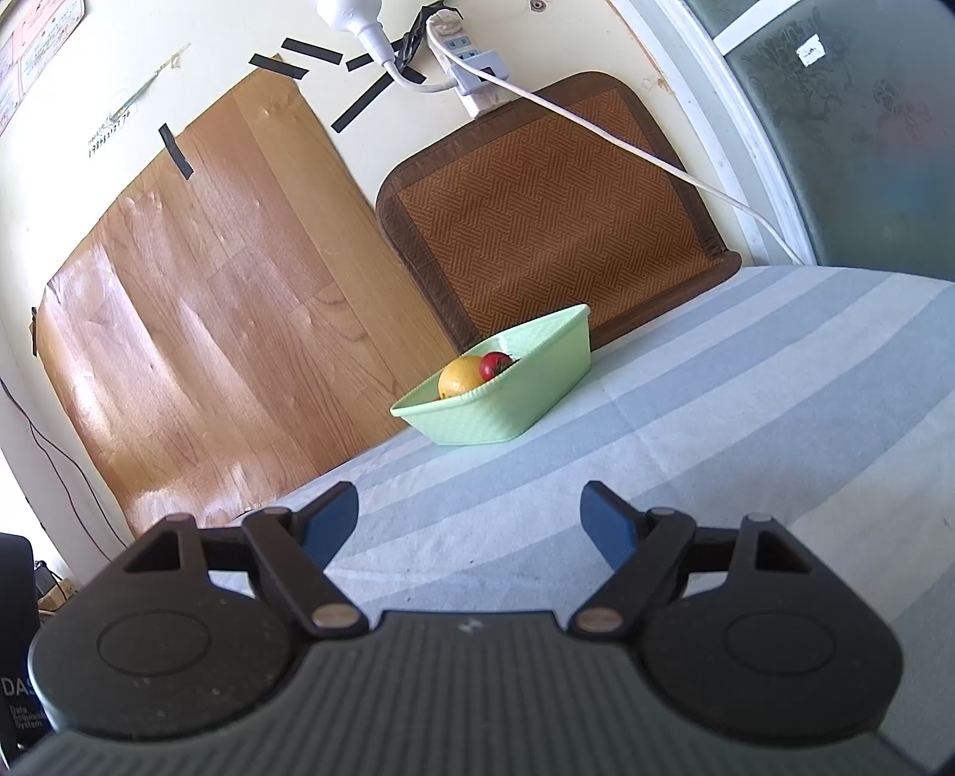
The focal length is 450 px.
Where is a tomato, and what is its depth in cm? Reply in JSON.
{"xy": [495, 364], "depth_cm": 33.0}
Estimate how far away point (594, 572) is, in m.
0.165
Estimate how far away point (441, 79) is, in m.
0.477
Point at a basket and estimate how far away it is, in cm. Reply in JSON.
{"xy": [495, 411], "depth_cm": 33.3}
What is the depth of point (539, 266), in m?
0.523
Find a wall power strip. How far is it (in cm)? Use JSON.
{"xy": [475, 58], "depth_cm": 40.9}
